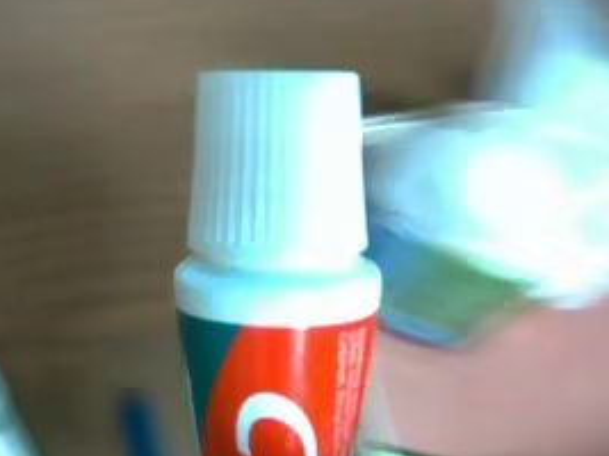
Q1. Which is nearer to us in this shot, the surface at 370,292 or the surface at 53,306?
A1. The surface at 370,292.

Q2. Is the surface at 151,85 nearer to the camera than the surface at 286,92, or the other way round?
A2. The surface at 286,92.

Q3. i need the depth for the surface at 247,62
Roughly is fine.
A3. 40 centimetres.

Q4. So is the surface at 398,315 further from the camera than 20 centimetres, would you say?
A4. Yep.

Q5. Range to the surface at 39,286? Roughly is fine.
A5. 32 centimetres.

